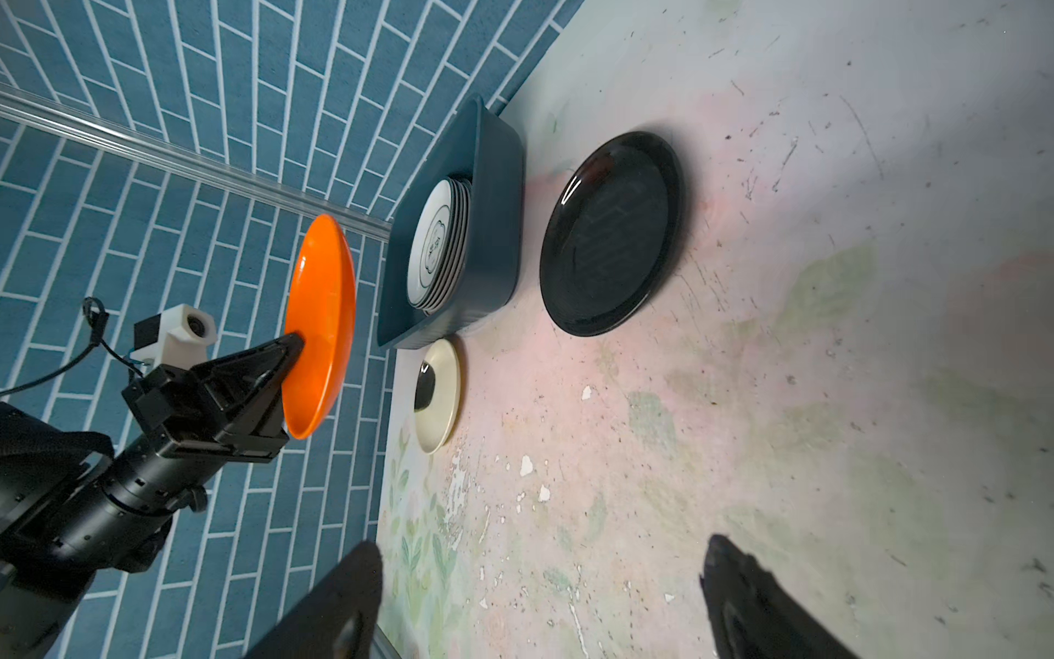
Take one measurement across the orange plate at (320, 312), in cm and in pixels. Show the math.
Real span ≈ 15.7 cm
Opposite edges: (311, 433), (328, 215)
Apparent span = √((328 - 311)² + (433 - 215)²) = 219 px
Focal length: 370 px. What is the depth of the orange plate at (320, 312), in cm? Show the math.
Depth = focal length × real span / apparent span = 370 × 15.7 / 219 = 26.5 cm
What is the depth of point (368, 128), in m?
0.61
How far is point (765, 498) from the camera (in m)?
0.19
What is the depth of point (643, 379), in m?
0.26
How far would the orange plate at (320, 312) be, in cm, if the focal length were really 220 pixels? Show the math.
Depth = focal length × real span / apparent span = 220 × 15.7 / 219 = 15.8 cm
